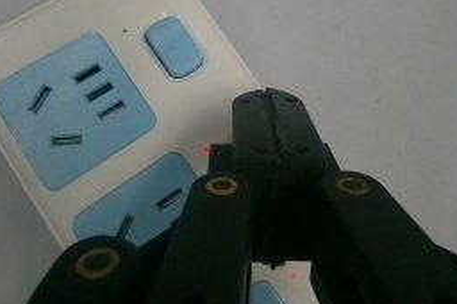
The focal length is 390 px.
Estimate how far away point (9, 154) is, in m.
0.10
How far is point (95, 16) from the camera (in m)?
0.12
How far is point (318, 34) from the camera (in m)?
0.16
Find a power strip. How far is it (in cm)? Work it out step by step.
Pixel: (106, 79)
Edge pixels: (15, 170), (225, 38)
Apparent size = √((225 - 15)² + (170 - 38)²) = 248 px
Actual size ≈ 7.0 cm
Depth = focal length × actual size / apparent size = 390 × 7.0 / 248 = 11.0 cm
